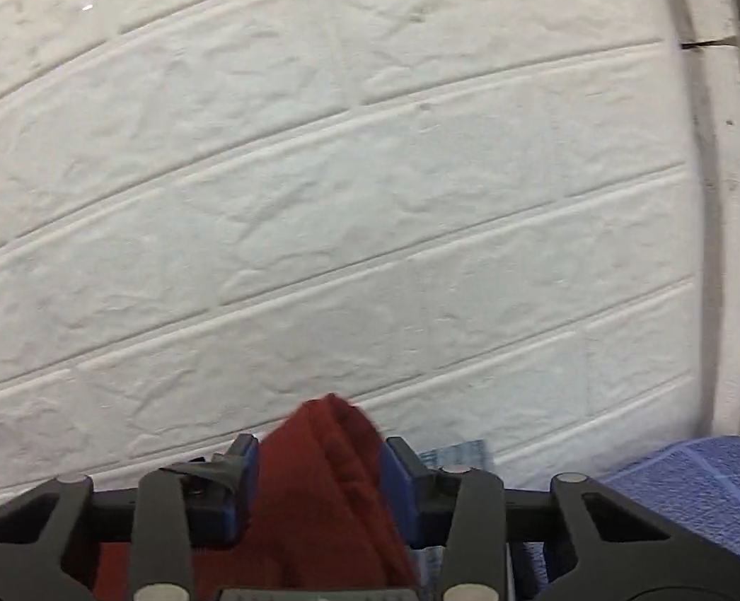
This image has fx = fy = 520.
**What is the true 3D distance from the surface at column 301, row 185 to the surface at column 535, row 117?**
The vector from the surface at column 301, row 185 to the surface at column 535, row 117 has a length of 0.117 meters.

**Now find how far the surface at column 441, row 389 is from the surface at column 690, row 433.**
Straight-line distance, the surface at column 690, row 433 to the surface at column 441, row 389: 0.199 meters.

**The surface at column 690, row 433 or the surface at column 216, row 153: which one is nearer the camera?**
Weighing the surface at column 690, row 433 against the surface at column 216, row 153 for camera distance, the nearer is the surface at column 216, row 153.

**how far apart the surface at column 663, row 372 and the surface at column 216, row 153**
The distance from the surface at column 663, row 372 to the surface at column 216, row 153 is 0.287 meters.

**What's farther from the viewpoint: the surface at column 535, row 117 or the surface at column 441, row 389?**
Between the surface at column 535, row 117 and the surface at column 441, row 389, the one lying at greater depth is the surface at column 441, row 389.

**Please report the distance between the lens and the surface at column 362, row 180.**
The camera is separated from the surface at column 362, row 180 by 0.240 meters.

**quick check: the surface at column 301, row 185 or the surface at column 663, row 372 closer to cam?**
When the surface at column 301, row 185 and the surface at column 663, row 372 are compared by distance to the camera, the closer is the surface at column 301, row 185.

